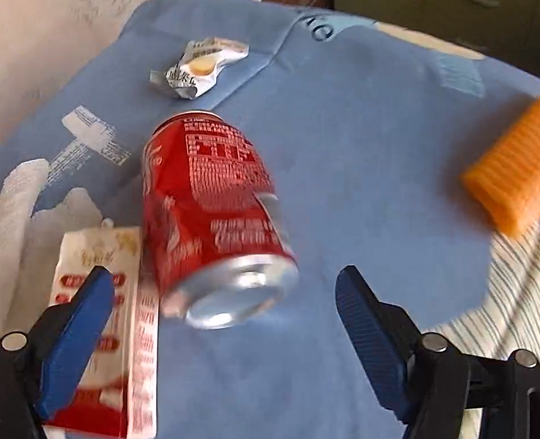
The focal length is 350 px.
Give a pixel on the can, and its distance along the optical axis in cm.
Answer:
[216,203], 15.3 cm

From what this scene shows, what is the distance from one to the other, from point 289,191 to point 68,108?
245 mm

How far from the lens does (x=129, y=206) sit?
0.227 m

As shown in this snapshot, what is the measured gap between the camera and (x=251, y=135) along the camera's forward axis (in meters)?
0.252

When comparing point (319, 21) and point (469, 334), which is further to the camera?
point (319, 21)

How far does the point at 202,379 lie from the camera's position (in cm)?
16.8

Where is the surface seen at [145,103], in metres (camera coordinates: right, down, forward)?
(-0.110, -0.102, 0.284)

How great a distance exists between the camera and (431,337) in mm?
80

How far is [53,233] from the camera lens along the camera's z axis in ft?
0.703

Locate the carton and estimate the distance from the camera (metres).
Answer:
(130, 350), 0.143 metres

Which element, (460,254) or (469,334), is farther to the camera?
(460,254)

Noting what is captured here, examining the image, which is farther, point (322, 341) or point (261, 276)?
point (322, 341)

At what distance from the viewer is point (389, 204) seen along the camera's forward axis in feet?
0.695

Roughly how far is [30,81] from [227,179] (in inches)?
32.35

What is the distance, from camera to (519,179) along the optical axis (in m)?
0.179

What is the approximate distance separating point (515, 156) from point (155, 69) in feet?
1.062

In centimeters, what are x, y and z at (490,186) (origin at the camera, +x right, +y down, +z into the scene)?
(14.0, -1.6, 18.8)

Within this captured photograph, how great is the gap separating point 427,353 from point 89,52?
1.013m

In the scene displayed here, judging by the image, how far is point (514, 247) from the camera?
0.609 feet
